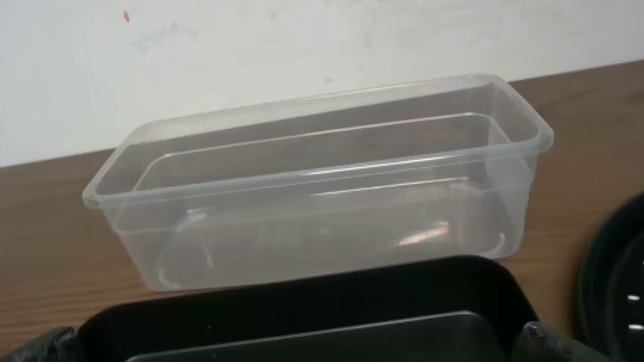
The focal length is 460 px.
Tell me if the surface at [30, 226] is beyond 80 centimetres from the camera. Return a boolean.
False
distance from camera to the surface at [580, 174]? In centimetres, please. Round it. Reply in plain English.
Along the camera's viewing axis, the surface at [580, 174] is 41 centimetres out.
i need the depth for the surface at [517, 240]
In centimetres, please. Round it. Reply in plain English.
From the viewpoint of this photo, the surface at [517, 240] is 33 centimetres away.
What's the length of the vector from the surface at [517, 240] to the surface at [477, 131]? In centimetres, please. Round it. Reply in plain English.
The 3D distance between the surface at [517, 240] and the surface at [477, 131] comes to 10 centimetres.
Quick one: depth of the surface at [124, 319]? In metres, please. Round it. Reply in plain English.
The depth of the surface at [124, 319] is 0.29 metres.
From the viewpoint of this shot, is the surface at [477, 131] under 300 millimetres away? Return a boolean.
False
